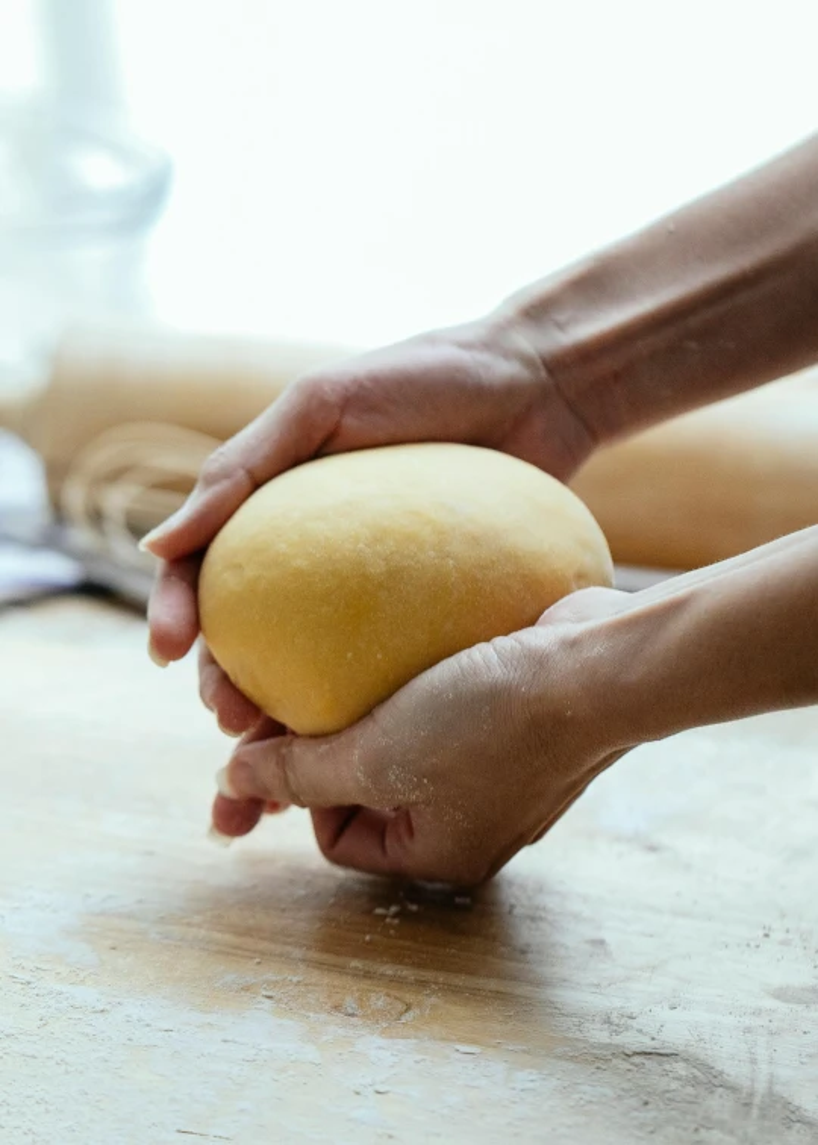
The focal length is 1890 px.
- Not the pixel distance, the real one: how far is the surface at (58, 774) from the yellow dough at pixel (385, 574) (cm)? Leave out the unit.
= 21.0
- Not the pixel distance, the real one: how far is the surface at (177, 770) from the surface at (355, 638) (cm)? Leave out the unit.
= 18.2
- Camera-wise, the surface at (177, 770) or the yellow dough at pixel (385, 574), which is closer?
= yellow dough at pixel (385, 574)
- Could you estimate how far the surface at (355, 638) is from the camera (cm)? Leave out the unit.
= 62.5
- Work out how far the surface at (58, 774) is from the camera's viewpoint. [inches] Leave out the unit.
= 30.1
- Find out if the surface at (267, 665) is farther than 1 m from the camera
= No.
